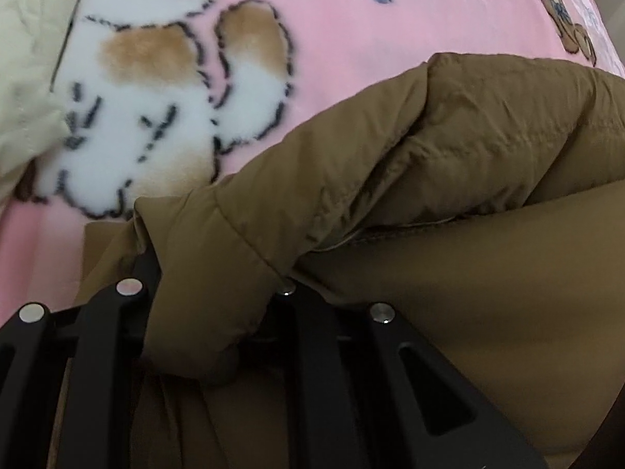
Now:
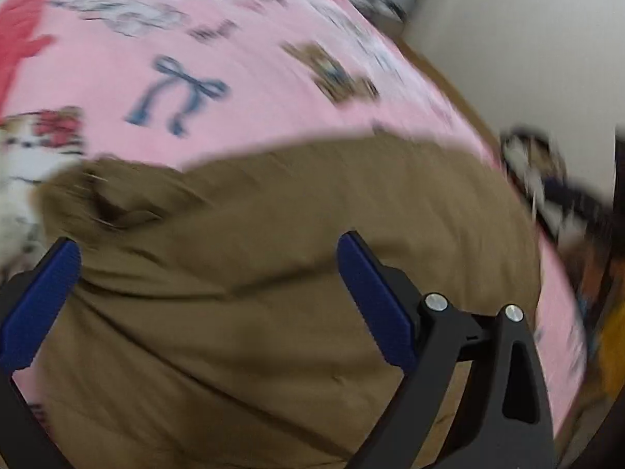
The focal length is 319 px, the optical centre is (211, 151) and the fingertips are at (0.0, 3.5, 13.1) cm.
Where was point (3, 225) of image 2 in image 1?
[14, 102]
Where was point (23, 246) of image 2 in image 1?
[61, 139]
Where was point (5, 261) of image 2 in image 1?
[4, 167]
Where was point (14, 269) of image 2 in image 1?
[41, 181]
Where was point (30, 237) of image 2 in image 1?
[85, 121]
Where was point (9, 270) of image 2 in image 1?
[32, 182]
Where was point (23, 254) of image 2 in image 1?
[60, 153]
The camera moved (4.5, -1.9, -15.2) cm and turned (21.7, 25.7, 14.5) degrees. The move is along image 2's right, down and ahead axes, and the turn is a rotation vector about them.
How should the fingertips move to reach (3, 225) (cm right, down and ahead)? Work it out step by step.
Match in image 1: (14, 102)
Lens distortion: noticeable, but triangulation still works here
With the camera's turn undone = (14, 102) rotated by (-21.7, -25.7, -14.5) degrees = (-306, 348)
Shift in x = -306 - 3 = -309 px
Pixels from centre = -306 - 211 = -517 px
Depth = (focal length * move right - pixels from centre * move ahead) / shift = (319 * 4.5 - (-517) * (-15.2)) / (-309) = (1435.5 - 7858.4) / (-309) = -6422.9 / (-309) = 20.8 cm
Right of the camera ~ -16.5 cm
Down from the camera ~ 5.9 cm
Offset = (right, down, depth) - fingertips = (-16.5, 5.9, 20.8) - (0.0, 3.5, 13.1) = (-16.5, 2.4, 7.7) cm
Is that point where the fingertips would close? no
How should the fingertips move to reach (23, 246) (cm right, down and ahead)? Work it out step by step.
Match in image 1: (61, 139)
Lens distortion: too large to triangulate
Depth ~ 23.5 cm
Right of the camera ~ -16.5 cm
Down from the camera ~ 8.3 cm
Offset = (right, down, depth) - fingertips = (-16.5, 8.3, 23.5) - (0.0, 3.5, 13.1) = (-16.5, 4.8, 10.4) cm
Is that point where the fingertips would close? no
